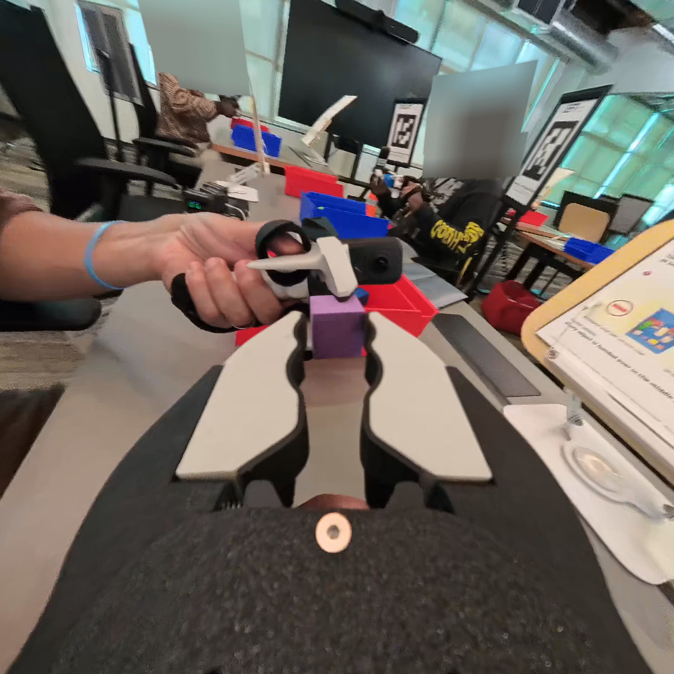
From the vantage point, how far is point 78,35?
315.5 centimetres

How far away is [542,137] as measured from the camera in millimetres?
902

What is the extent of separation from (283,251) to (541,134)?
1165 mm

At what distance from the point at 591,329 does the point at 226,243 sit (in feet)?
1.385

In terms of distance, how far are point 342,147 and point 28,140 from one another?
131.90 inches

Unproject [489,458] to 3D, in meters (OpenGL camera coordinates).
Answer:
(0.036, -0.028, -0.066)

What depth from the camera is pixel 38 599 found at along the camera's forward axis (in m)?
0.182

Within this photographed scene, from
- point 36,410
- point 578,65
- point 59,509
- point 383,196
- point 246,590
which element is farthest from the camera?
point 578,65

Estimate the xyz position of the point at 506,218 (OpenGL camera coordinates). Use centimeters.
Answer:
(155.2, 108.0, -258.6)

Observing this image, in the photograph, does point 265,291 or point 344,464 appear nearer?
point 265,291

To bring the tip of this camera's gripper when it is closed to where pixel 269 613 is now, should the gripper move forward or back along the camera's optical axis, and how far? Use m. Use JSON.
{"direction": "back", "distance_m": 0.103}

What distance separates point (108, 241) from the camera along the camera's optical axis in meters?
0.257

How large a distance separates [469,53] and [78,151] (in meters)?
5.774

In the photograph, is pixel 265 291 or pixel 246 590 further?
pixel 265 291

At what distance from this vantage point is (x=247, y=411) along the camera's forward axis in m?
0.076

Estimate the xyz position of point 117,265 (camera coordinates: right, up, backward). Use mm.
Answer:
(-196, 64, -253)

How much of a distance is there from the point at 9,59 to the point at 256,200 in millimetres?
696

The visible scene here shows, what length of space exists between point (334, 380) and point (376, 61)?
3.963 m

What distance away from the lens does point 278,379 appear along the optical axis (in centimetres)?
8.7

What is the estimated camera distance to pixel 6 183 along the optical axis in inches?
83.91

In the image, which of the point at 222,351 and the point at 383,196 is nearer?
the point at 222,351

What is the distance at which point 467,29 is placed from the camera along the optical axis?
13.583 ft

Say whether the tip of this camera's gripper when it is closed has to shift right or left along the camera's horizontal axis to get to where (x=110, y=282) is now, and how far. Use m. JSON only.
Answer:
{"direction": "left", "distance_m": 0.212}

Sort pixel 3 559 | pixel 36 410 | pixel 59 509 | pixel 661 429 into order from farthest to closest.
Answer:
pixel 36 410 → pixel 661 429 → pixel 59 509 → pixel 3 559

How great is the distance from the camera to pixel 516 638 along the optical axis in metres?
0.039

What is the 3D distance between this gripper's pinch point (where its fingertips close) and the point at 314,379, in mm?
267

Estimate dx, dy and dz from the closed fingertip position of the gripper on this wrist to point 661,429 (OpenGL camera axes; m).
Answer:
(0.311, -0.098, -0.127)
